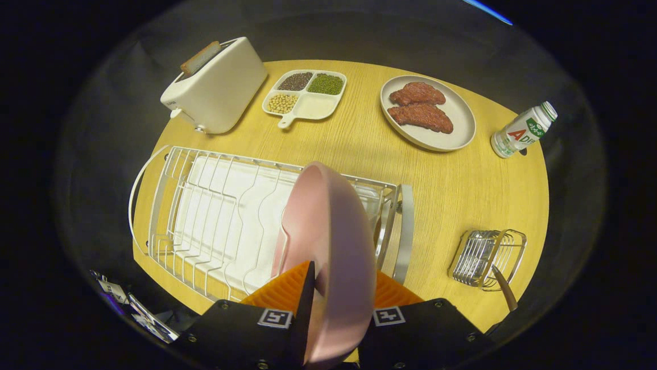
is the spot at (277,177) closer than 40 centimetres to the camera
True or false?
true
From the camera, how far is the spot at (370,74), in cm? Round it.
Looks like 36 centimetres.
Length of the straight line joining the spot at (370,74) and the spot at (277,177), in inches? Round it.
About 13 inches.
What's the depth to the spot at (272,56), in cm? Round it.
Approximately 40 centimetres.
